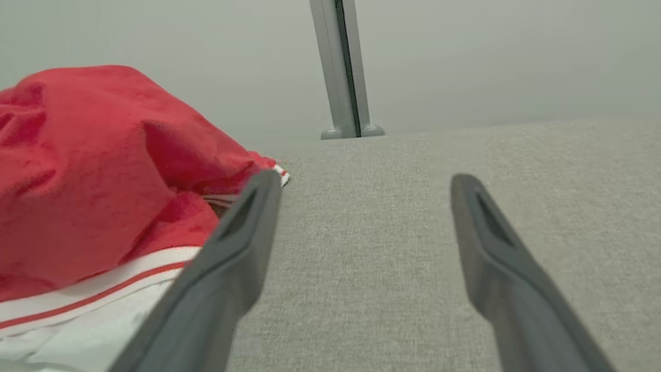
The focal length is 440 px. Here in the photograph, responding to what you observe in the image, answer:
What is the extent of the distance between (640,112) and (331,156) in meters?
0.544

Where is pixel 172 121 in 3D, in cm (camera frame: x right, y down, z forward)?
(-8.7, -3.6, 24.7)

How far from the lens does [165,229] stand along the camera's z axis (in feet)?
0.829

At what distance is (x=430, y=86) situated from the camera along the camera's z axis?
0.677 meters

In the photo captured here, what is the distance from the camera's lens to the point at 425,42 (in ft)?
2.104

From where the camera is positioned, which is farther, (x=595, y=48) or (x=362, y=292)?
(x=595, y=48)

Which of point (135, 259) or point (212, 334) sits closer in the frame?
point (212, 334)

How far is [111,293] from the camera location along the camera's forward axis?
0.809 feet

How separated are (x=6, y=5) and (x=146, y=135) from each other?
71.5 cm

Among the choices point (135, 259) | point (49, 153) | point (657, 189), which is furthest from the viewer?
point (657, 189)

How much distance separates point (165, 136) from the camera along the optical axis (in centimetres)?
24.3

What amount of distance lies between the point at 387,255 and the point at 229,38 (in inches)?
21.32

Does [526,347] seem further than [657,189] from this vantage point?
No

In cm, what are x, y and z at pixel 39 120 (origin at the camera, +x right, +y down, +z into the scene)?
(-14.2, -3.3, 22.2)

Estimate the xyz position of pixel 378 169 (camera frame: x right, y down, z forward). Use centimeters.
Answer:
(4.1, -1.4, 36.8)

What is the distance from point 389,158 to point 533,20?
38.5cm

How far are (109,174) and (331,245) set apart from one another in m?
0.135

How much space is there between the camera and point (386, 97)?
70.2cm

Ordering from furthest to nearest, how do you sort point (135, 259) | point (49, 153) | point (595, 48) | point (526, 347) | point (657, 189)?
point (595, 48)
point (657, 189)
point (135, 259)
point (49, 153)
point (526, 347)

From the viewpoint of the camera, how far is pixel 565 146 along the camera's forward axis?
13.82 inches

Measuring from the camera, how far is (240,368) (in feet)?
0.732

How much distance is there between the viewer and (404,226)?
0.955ft
